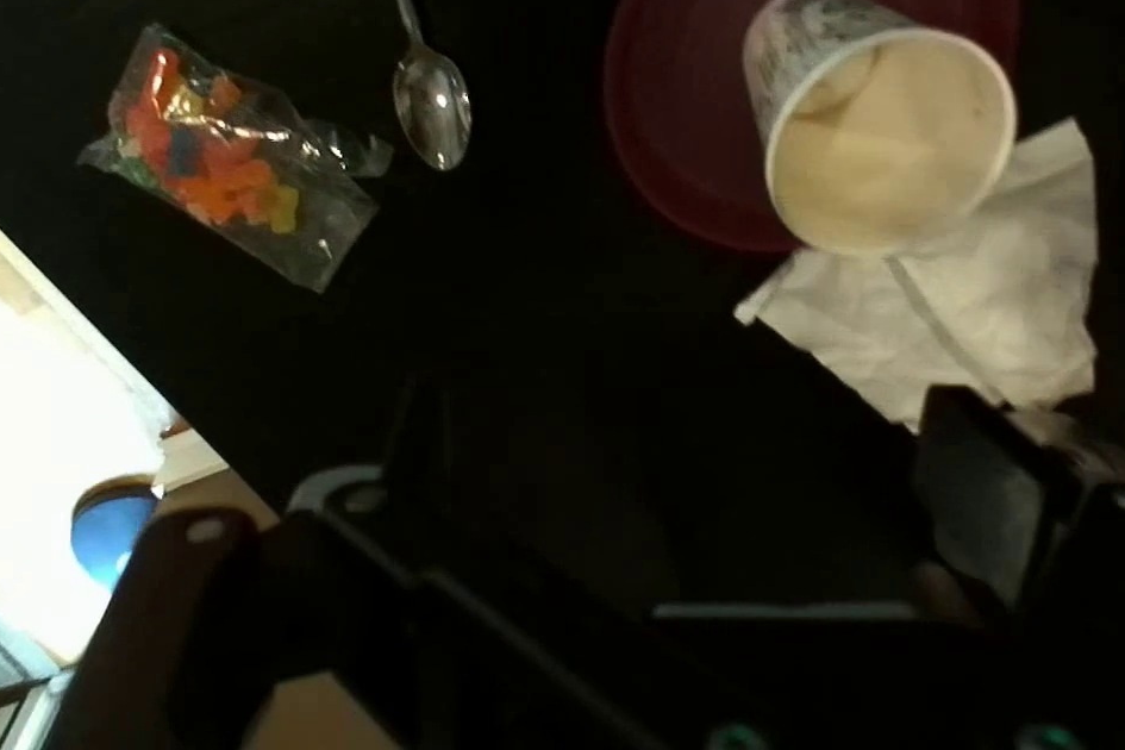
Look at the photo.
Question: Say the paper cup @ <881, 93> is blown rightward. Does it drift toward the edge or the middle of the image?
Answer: the edge

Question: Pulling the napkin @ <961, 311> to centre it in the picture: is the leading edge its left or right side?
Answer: left

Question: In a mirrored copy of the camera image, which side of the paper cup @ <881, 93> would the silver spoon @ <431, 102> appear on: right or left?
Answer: right

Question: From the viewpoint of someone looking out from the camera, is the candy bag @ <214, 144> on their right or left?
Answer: left

